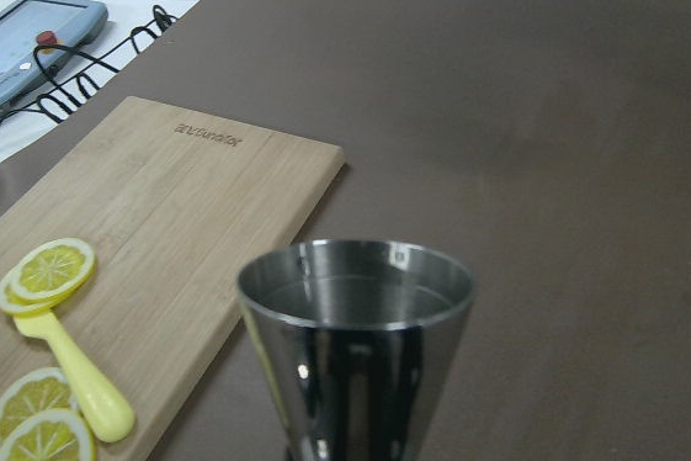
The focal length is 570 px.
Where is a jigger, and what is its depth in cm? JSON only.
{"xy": [360, 361], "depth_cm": 9.7}
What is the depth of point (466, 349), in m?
0.328
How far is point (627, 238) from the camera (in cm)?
35.6
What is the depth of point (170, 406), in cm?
33.0
